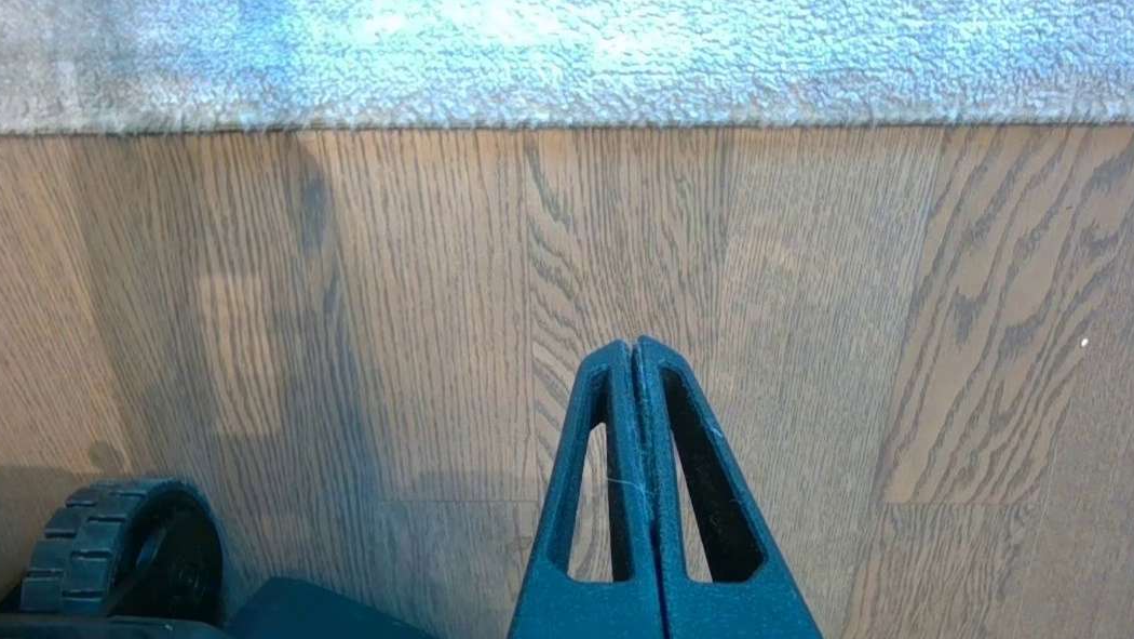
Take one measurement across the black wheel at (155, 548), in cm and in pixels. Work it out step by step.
Physical size ≈ 12.2 cm
Edge pixels: (36, 544), (221, 551)
Size in pixels = √((221 − 36)² + (551 − 544)²) = 185 px
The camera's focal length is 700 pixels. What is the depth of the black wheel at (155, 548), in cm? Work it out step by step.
Distance = focal length × physical size ÷ size in pixels = 700 × 12.2 ÷ 185 = 46.2 cm
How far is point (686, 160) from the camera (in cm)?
41.9
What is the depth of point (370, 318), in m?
0.470
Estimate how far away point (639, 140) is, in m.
0.415
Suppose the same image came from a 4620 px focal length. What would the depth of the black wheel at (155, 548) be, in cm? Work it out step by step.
Distance = focal length × physical size ÷ size in pixels = 4620 × 12.2 ÷ 185 = 304.7 cm
